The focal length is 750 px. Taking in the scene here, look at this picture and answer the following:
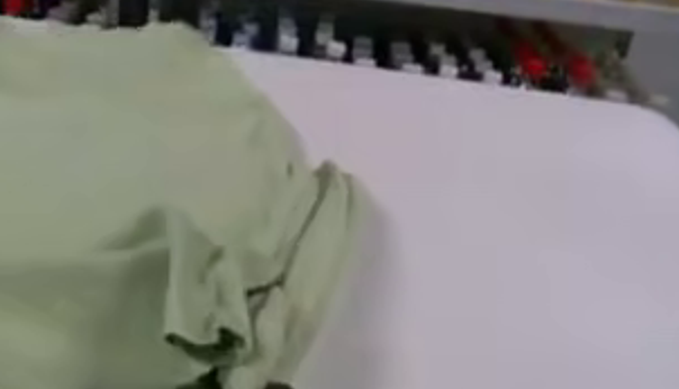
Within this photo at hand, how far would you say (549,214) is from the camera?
1.332ft

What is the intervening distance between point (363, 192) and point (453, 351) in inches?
4.77

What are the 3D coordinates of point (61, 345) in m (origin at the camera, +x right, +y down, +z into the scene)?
(-0.093, 0.050, 0.236)

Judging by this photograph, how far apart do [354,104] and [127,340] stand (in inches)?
11.00

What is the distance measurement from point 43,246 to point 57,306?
1.85 inches

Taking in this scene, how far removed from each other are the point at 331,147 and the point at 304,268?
139mm

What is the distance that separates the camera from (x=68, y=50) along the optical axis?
46.3 centimetres

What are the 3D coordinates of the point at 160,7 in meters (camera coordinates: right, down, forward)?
(-0.284, -0.295, 1.166)

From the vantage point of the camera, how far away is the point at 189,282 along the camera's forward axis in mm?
260

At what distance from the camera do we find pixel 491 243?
36.6 centimetres

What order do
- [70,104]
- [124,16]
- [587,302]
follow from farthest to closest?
[124,16]
[70,104]
[587,302]

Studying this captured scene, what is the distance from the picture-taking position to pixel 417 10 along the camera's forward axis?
1.49 metres

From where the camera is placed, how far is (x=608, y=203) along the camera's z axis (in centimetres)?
43.0

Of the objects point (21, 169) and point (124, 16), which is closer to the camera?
point (21, 169)

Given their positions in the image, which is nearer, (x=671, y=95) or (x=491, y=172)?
(x=491, y=172)

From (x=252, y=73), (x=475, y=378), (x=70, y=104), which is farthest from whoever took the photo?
(x=252, y=73)

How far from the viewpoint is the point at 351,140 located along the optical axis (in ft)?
1.46

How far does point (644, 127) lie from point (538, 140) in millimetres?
98

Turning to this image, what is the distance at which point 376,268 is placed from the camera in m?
0.33

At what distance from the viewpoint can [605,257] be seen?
1.231 feet

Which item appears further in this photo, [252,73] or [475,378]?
[252,73]

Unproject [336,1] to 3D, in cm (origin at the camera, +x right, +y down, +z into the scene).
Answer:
(-1.3, -36.6, 145.7)

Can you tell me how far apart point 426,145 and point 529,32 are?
110.9cm
